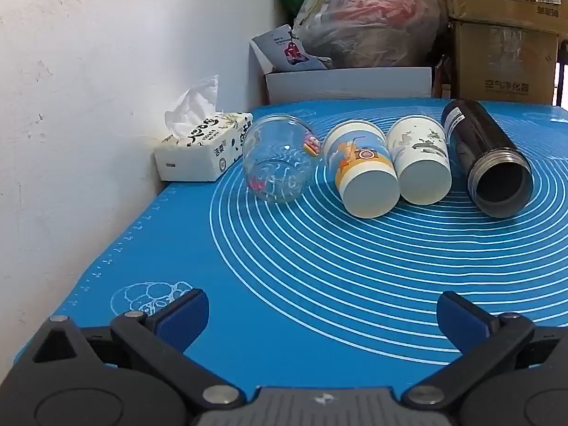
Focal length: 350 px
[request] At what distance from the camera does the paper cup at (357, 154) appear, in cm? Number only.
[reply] 29.9
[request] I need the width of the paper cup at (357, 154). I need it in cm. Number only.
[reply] 5.1
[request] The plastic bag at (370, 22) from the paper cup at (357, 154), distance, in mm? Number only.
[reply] 524
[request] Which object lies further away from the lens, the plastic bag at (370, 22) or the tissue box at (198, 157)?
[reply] plastic bag
